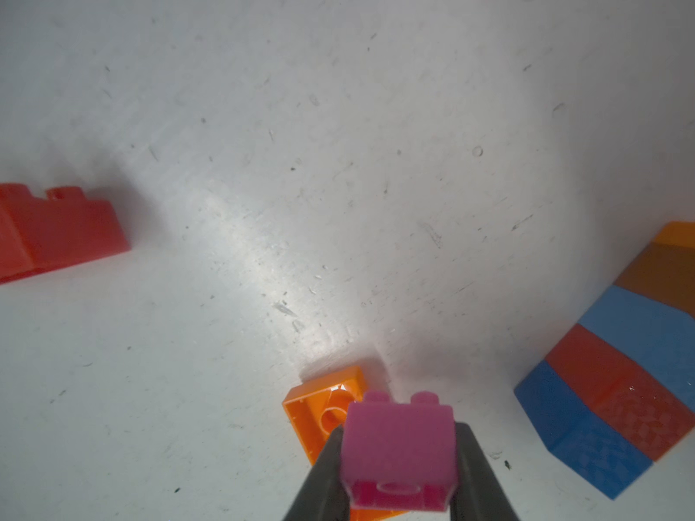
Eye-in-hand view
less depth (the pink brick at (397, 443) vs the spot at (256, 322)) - the pink brick at (397, 443)
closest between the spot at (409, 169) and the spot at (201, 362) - the spot at (409, 169)
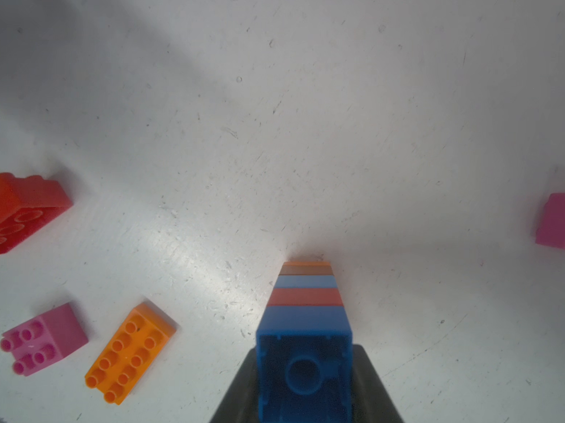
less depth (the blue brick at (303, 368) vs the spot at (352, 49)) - the blue brick at (303, 368)
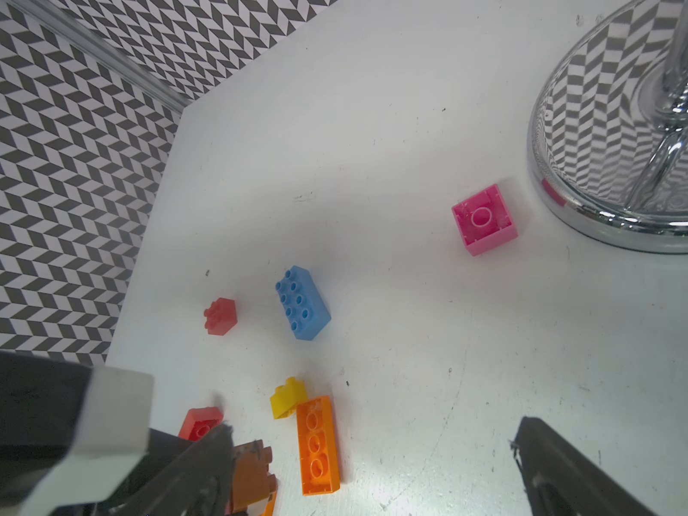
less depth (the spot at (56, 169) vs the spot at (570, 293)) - the spot at (570, 293)
